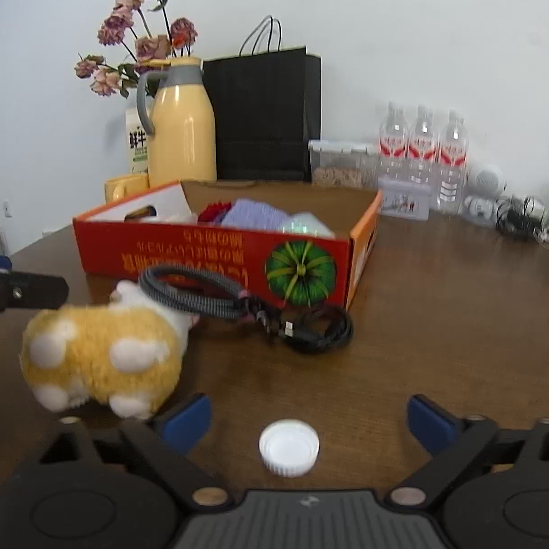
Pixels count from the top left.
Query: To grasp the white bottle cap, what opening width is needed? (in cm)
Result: 3.1cm
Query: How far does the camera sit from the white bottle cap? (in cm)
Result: 16.2cm
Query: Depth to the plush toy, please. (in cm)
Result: 14.7cm
